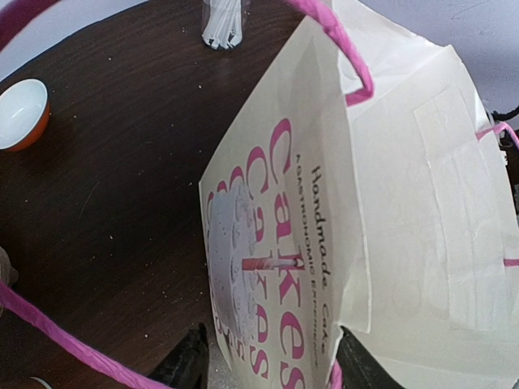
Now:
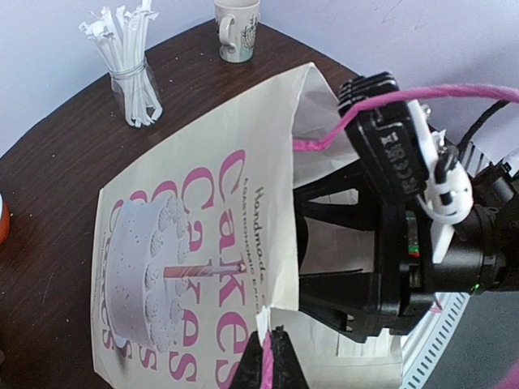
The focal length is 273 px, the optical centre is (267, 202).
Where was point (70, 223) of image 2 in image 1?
[127, 129]
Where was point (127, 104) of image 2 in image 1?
[212, 22]
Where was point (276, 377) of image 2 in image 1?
on the gripper
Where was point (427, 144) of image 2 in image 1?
moved
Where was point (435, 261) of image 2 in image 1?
out of view
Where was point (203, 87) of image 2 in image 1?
[282, 27]
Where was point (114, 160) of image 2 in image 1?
[186, 74]
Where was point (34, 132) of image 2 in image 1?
[85, 33]
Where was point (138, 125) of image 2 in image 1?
[215, 46]
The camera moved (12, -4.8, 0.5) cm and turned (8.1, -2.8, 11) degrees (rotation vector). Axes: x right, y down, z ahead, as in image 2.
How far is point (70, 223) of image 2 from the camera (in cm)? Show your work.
Same point in image 1: (127, 129)
Lens distortion: too large to triangulate
Depth ≈ 35.3 cm
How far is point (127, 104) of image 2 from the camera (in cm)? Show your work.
Same point in image 1: (212, 22)
Lens distortion: too large to triangulate
Depth ≈ 39.8 cm
